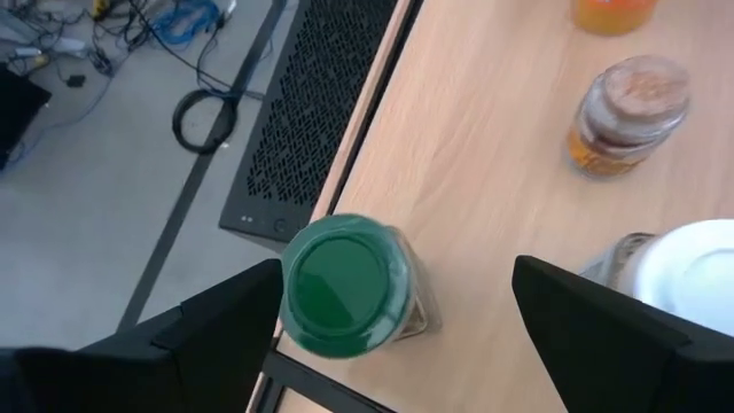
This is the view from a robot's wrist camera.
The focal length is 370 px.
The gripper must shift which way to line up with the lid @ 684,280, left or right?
Right.
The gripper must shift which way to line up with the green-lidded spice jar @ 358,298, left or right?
Left.
